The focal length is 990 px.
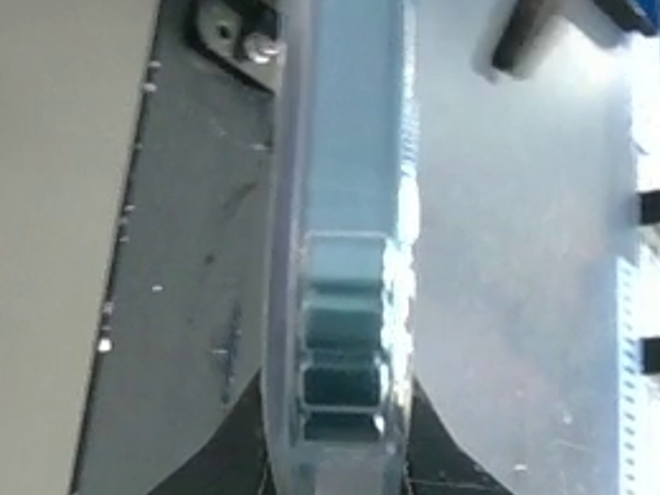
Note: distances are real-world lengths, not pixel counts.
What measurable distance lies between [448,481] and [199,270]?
0.966ft

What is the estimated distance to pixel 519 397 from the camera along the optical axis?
0.591 meters

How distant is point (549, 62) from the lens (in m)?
0.708

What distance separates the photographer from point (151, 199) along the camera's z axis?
0.371 metres

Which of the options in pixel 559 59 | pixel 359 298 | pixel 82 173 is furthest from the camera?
pixel 559 59

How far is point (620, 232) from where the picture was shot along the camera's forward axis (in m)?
0.776

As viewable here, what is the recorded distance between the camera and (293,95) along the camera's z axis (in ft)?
0.261

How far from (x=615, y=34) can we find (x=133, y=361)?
0.616 metres

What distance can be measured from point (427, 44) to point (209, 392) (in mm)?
272

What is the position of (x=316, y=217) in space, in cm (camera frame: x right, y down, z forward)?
(-0.1, -0.2, 7.2)

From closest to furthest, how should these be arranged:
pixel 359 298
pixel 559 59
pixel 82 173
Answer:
pixel 359 298 < pixel 82 173 < pixel 559 59

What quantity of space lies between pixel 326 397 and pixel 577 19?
0.743m

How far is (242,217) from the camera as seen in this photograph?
0.408 meters

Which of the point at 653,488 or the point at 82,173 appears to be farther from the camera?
the point at 653,488

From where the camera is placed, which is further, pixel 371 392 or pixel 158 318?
pixel 158 318

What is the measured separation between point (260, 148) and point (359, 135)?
0.349m

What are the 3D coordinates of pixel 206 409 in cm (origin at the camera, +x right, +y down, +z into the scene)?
(-4.7, 6.2, 37.6)

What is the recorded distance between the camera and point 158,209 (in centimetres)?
37.3

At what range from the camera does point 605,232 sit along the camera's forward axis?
0.750m

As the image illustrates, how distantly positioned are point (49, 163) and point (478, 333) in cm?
29.8

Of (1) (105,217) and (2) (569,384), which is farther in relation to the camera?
(2) (569,384)

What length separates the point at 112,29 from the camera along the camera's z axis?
370 millimetres

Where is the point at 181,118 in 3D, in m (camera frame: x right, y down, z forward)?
(-0.058, -0.051, 0.390)
